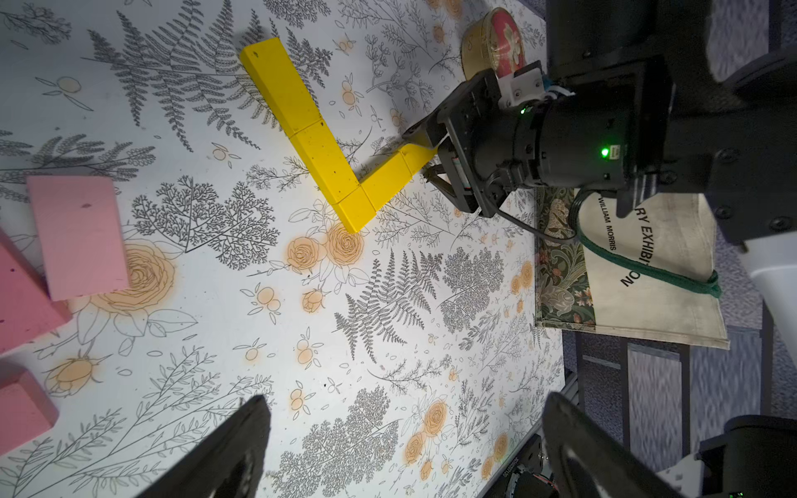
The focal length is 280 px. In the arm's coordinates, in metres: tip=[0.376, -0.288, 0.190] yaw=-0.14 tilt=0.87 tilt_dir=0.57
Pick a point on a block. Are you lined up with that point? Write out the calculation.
Block: at (76, 213)
Spot straight below the gripper: (261, 326)
Error right in the image ≈ -0.096 m
Error up in the image ≈ 0.070 m
Image right, in the arm's axes = (cos(yaw), sin(yaw)) = (cos(-0.14), sin(-0.14)) = (0.990, -0.140)
Image up, in the arm's axes = (-sin(yaw), cos(yaw)) = (0.140, 0.990)
Move = error right × image right + error up × image up = -0.096 × (0.990, -0.140) + 0.070 × (0.140, 0.990) = (-0.085, 0.083) m
New position = tip + move = (0.376, -0.288) + (-0.085, 0.083) = (0.291, -0.205) m
Length of the move = √((-0.085)² + 0.083²) = 0.119 m
Lined up (within 0.02 m)? 0.119 ≥ 0.02, so no
